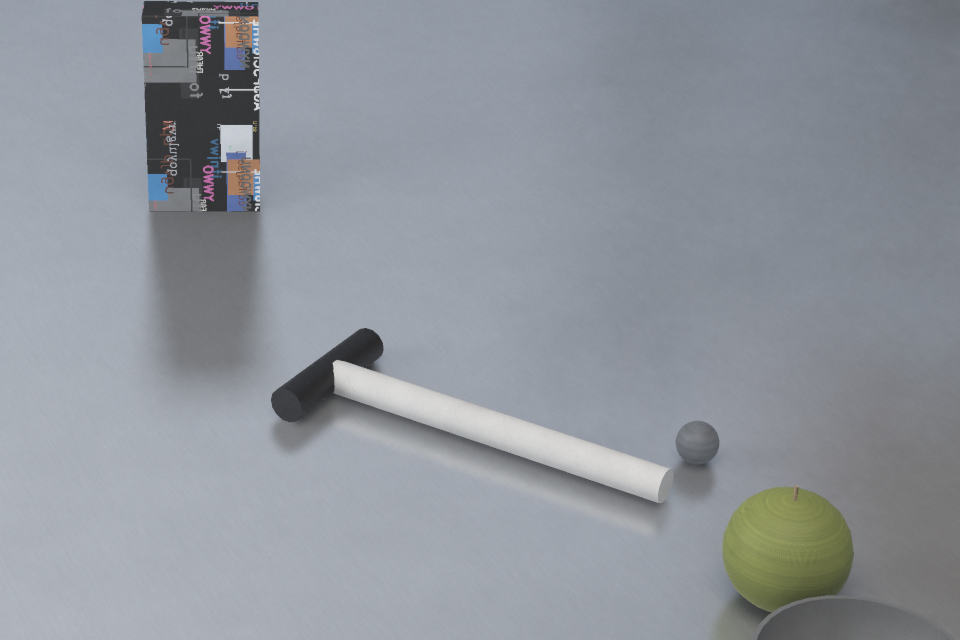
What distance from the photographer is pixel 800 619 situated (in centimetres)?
117.5

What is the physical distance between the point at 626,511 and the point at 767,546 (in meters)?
0.154

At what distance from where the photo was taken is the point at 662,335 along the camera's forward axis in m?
1.550

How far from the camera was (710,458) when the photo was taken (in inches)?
54.01

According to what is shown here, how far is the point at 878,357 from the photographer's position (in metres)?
1.534

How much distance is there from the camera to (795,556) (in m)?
1.188

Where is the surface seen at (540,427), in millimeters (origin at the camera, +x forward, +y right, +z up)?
(1369, 42, -75)

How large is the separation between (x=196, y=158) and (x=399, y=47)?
464 mm

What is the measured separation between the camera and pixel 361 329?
1484 millimetres

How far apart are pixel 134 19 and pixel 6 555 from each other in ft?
3.316

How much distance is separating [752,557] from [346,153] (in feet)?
2.520

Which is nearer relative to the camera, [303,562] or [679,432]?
[303,562]

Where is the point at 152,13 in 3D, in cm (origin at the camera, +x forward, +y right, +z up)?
(162.9, -27.3, 25.5)

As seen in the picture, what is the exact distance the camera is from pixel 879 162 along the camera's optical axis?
187.9 centimetres

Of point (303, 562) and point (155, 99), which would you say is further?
point (155, 99)

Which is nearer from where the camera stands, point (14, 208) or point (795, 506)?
point (795, 506)

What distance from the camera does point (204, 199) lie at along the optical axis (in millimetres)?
1707

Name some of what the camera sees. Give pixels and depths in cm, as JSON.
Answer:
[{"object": "ball", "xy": [697, 442], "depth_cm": 136.4}]
